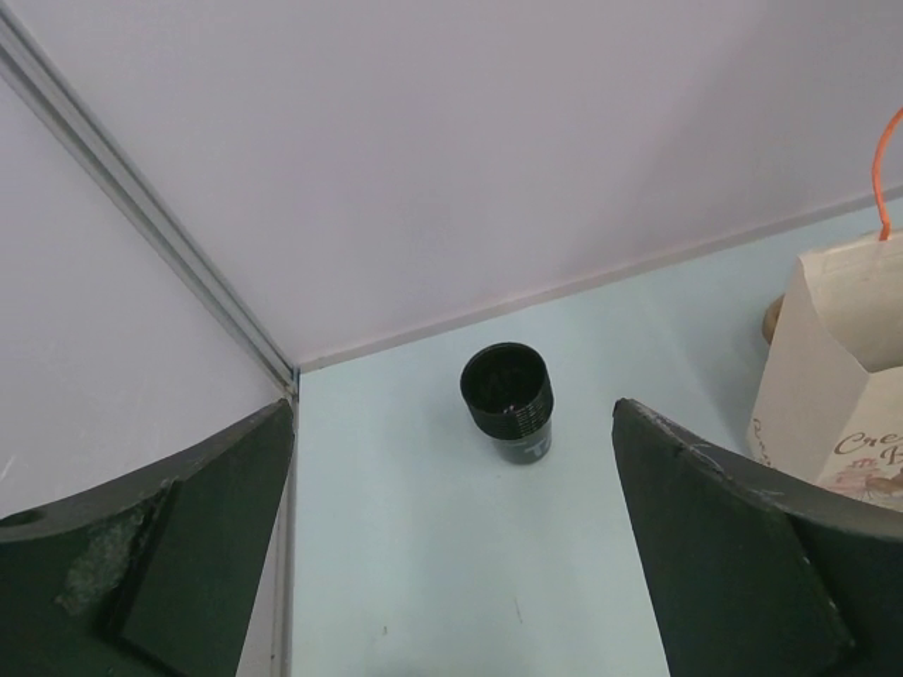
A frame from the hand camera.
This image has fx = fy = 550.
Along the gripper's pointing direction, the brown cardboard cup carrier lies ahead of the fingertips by 0.123 m.
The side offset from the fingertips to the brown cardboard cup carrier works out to 0.271 m right.
